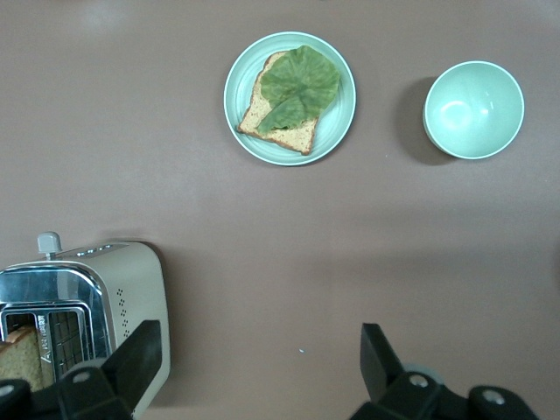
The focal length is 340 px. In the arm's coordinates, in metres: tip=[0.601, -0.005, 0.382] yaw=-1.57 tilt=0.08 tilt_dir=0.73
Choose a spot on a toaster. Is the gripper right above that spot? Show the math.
Toaster: pixel (84, 297)
Spot straight below the gripper: (290, 245)
Gap right in the image ~ -0.230 m
Gap up in the image ~ -0.035 m
Image right, in the arm's axes = (cos(yaw), sin(yaw)) = (cos(-1.57), sin(-1.57)) = (0.001, -1.000)
Image up, in the arm's axes = (-sin(yaw), cos(yaw)) = (1.000, 0.001)
Move = gap right * image right + gap up * image up = -0.230 * (0.001, -1.000) + (-0.035) * (1.000, 0.001) = (-0.035, 0.230) m
Goal = tip + move = (0.601, -0.005) + (-0.035, 0.230) = (0.566, 0.225) m
Distance to move = sqrt((-0.035)**2 + 0.230**2) = 0.233 m
Lined up (within 0.02 m)? 0.233 >= 0.02, so no
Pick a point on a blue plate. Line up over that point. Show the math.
Blue plate: pixel (335, 122)
Spot straight below the gripper: (290, 245)
Gap right in the image ~ 0.074 m
Gap up in the image ~ 0.192 m
Image right, in the arm's axes = (cos(yaw), sin(yaw)) = (cos(-1.57), sin(-1.57)) = (0.001, -1.000)
Image up, in the arm's axes = (-sin(yaw), cos(yaw)) = (1.000, 0.001)
Move = gap right * image right + gap up * image up = 0.074 * (0.001, -1.000) + 0.192 * (1.000, 0.001) = (0.192, -0.074) m
Goal = tip + move = (0.601, -0.005) + (0.192, -0.074) = (0.793, -0.079) m
Distance to move = sqrt(0.192**2 + (-0.074)**2) = 0.206 m
Lined up before moving (within 0.02 m)? 0.206 >= 0.02, so no
